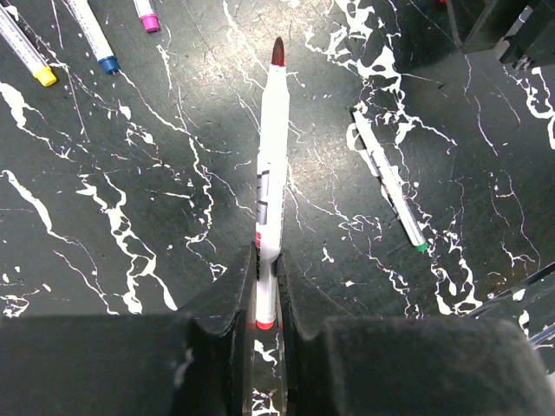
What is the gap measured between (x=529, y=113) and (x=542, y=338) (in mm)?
232

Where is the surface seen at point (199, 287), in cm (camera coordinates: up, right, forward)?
(-6.2, -5.8, 27.2)

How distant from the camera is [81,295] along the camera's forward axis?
26.1 centimetres

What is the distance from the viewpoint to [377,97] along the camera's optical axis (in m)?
0.246

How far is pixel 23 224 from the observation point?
23.9 centimetres

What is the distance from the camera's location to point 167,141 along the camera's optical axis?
23.6 centimetres

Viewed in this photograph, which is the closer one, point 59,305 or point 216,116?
point 216,116

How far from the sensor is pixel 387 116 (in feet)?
0.826

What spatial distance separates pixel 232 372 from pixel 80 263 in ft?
0.794

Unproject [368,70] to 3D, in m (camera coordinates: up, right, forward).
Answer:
(0.099, 0.069, 0.240)

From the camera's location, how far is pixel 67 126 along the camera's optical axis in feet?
0.736

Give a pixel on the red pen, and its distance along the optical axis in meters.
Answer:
(270, 165), 0.111 meters

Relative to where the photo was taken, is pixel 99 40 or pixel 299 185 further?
pixel 299 185

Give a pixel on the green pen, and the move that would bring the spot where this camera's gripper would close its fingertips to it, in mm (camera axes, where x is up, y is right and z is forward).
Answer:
(390, 185), offset (37, 93, 110)

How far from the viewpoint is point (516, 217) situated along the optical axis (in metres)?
0.293

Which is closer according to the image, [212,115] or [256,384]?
[212,115]

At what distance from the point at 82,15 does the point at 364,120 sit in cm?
19.2

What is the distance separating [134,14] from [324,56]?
4.94 inches

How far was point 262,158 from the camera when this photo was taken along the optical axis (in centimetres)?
11.2
